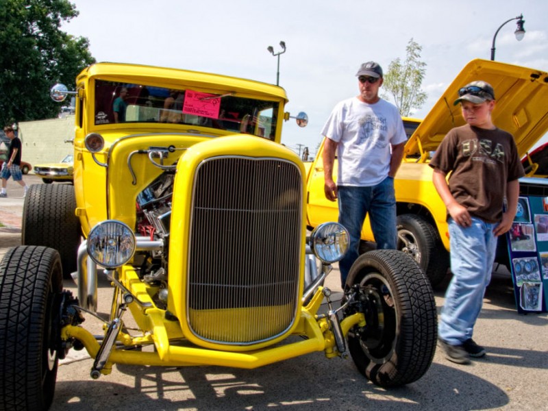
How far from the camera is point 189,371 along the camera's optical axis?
3.07m

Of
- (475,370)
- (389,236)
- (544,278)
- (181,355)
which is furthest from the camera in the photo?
(544,278)

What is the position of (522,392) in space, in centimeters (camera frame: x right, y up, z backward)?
(144, -109, -299)

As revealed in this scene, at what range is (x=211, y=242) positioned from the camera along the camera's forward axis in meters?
2.46

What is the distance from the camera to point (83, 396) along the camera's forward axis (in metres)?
2.70

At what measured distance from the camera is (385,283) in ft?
9.71

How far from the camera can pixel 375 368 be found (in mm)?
2910

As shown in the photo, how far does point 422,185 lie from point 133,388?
342cm

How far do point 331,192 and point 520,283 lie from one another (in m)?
2.06

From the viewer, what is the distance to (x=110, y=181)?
3514 millimetres

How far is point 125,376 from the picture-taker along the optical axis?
2986 mm

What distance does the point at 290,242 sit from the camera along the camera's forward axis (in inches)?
104

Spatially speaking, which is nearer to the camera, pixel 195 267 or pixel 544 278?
pixel 195 267

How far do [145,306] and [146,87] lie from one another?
2.09 metres

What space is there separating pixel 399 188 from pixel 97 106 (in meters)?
3.07

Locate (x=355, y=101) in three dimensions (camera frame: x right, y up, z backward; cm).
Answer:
(63, 81, -397)

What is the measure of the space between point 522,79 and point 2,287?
188 inches

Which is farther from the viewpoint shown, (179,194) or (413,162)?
(413,162)

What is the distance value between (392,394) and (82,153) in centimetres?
302

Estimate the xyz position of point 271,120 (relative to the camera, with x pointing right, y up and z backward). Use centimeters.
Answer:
(-2, 76, -458)

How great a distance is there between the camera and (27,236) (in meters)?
4.84

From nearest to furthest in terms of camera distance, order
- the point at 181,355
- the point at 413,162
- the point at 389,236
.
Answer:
the point at 181,355, the point at 389,236, the point at 413,162

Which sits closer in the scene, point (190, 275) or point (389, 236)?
point (190, 275)
